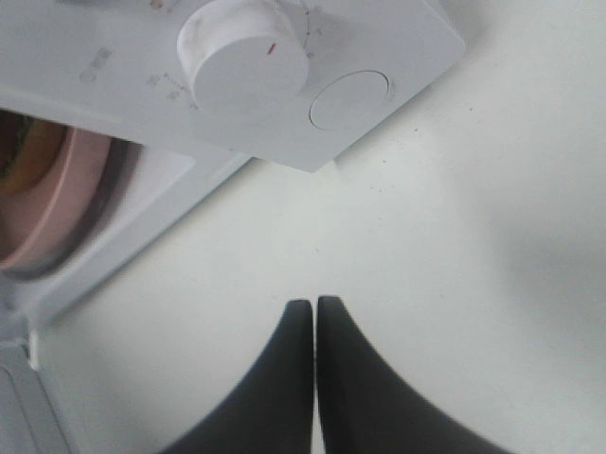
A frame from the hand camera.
The spot at (x=115, y=406) and the round button at (x=350, y=99) differ in depth, and the closer of them is the round button at (x=350, y=99).
The spot at (x=577, y=276) and the spot at (x=364, y=264) differ in depth, and the closer of them is the spot at (x=577, y=276).
The spot at (x=304, y=424) and the spot at (x=204, y=312) differ in depth, and the closer of them is the spot at (x=304, y=424).
The 3D distance between the spot at (x=204, y=312) and the spot at (x=115, y=406) comes to 4 in.
